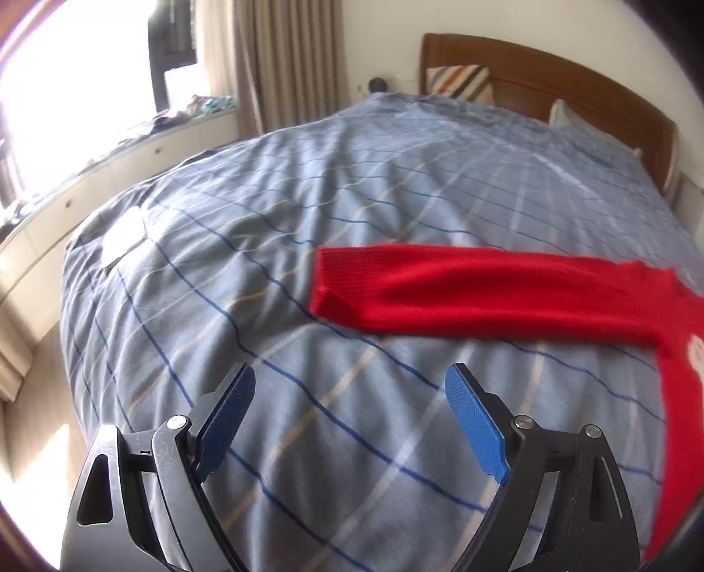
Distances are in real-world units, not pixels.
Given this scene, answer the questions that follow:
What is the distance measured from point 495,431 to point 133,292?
264mm

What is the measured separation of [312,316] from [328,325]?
13mm

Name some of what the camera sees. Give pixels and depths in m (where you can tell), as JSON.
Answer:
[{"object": "window ledge", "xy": [110, 159]}, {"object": "striped pillow", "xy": [460, 84], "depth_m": 1.140}]

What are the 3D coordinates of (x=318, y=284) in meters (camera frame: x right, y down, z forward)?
(-0.020, -0.005, 0.185)

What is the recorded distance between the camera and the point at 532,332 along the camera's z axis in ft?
0.491

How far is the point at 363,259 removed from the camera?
19.9cm

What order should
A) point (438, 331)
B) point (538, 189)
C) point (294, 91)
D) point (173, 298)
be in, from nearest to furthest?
point (438, 331)
point (173, 298)
point (538, 189)
point (294, 91)

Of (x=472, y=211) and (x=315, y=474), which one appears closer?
(x=315, y=474)

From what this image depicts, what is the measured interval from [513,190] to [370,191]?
0.721ft

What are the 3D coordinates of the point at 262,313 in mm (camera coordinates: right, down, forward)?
(-56, 14, 170)

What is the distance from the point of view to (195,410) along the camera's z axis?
2.93 inches

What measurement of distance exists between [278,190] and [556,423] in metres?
0.353

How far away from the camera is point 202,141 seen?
1.275 metres

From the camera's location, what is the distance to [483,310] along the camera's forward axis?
0.518ft

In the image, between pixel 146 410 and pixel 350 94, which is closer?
pixel 146 410

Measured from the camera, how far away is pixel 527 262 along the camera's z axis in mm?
192

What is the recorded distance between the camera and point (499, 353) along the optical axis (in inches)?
5.78

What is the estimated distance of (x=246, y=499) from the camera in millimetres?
89
